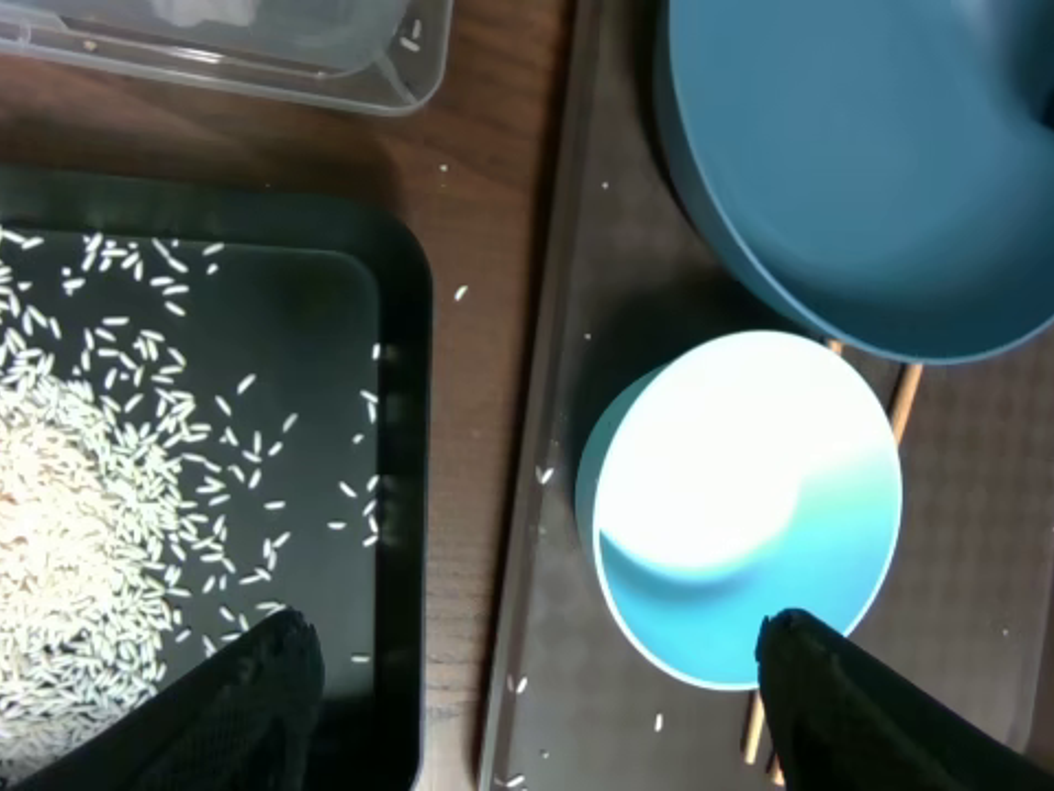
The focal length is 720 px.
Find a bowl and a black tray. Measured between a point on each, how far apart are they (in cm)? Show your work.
Bowl: pixel (736, 495), depth ≈ 28.1 cm
Black tray: pixel (317, 293), depth ≈ 23.0 cm
Gap in the image plane ≈ 16.6 cm
Depth gap = 28.1 - 23.0 = 5.1 cm
Total distance = √(gap in the image plane² + depth gap²) = √(16.6² + 5.1²) = 17.4 cm
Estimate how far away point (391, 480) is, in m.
0.239
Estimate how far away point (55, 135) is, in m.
0.205
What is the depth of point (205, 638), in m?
0.225
